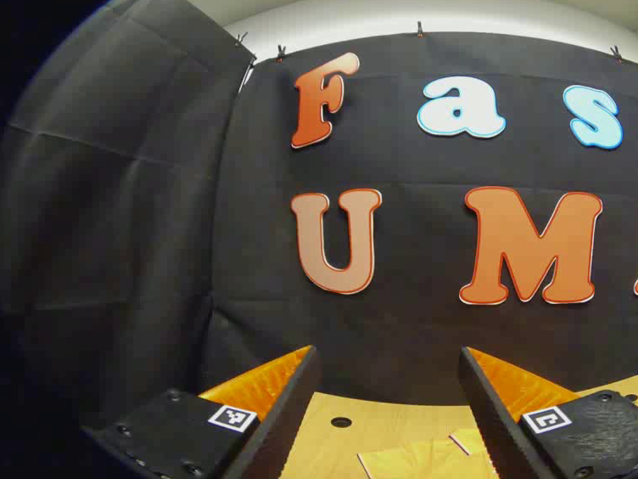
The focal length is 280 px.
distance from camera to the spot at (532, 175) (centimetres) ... 49.4
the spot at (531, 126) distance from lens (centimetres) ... 49.3
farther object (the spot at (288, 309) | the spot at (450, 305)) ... spot at (288, 309)
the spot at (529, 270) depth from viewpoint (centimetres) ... 48.2
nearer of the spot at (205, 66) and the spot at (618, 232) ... spot at (618, 232)
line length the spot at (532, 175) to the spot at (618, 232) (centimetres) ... 29.6
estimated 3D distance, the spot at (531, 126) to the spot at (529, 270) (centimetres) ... 44.1
